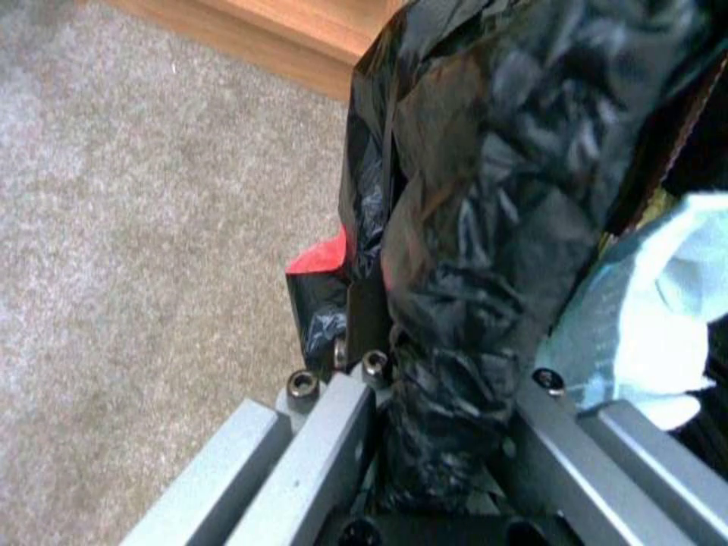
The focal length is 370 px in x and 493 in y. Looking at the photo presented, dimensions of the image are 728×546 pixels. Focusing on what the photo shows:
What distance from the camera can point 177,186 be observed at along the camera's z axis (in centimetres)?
39.8

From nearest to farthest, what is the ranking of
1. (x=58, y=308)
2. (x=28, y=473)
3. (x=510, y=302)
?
(x=510, y=302)
(x=28, y=473)
(x=58, y=308)

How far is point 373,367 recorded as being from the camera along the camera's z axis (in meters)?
0.10

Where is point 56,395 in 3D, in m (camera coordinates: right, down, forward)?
(-0.265, 0.079, 0.316)

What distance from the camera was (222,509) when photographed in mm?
67

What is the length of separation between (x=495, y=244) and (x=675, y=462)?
52mm

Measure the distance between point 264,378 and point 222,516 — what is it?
0.29 metres

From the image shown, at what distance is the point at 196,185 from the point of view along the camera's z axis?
1.319 feet

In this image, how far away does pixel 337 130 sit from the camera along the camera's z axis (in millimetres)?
459

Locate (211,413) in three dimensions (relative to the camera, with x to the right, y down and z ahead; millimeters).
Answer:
(-138, 95, 332)

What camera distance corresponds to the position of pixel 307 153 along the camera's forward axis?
440 millimetres

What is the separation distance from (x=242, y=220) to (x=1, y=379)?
227 millimetres

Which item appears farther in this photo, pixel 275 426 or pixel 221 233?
pixel 221 233

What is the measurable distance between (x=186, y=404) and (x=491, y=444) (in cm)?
31.9

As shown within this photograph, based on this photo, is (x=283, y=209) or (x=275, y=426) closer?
(x=275, y=426)

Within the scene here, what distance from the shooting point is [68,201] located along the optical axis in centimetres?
37.3

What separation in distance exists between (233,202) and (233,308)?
92 millimetres

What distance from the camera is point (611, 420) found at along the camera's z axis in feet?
0.27

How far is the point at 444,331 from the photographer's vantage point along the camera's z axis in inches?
2.78

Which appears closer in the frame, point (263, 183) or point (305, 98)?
point (263, 183)

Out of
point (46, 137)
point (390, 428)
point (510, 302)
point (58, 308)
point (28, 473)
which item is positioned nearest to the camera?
point (510, 302)

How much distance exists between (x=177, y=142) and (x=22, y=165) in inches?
5.88

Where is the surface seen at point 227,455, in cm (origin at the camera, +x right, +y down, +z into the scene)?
(-2.7, 2.7, 7.4)
